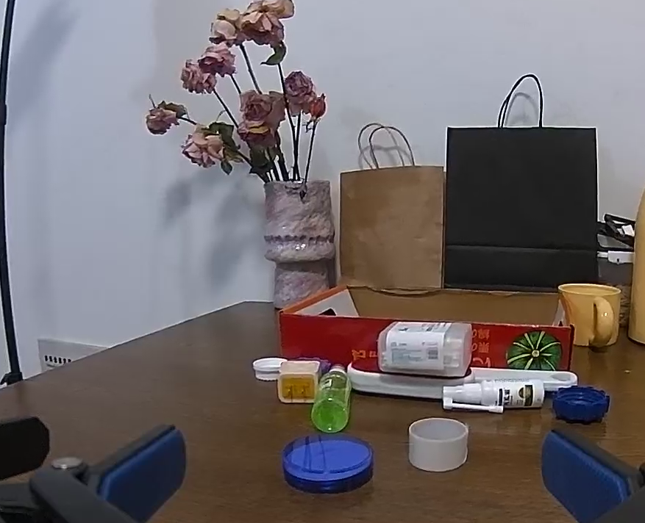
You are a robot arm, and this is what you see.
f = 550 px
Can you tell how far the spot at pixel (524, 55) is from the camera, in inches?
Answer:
Depth: 35.3 in.
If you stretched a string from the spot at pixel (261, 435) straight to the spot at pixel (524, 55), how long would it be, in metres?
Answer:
About 0.806 m, straight-line.
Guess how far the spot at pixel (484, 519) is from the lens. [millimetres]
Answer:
Roughly 299 mm.
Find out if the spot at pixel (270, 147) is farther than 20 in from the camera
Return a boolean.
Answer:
true
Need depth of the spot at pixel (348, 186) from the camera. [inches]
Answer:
The depth is 40.3 in.
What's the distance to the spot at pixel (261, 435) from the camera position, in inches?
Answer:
17.7 in, roughly.
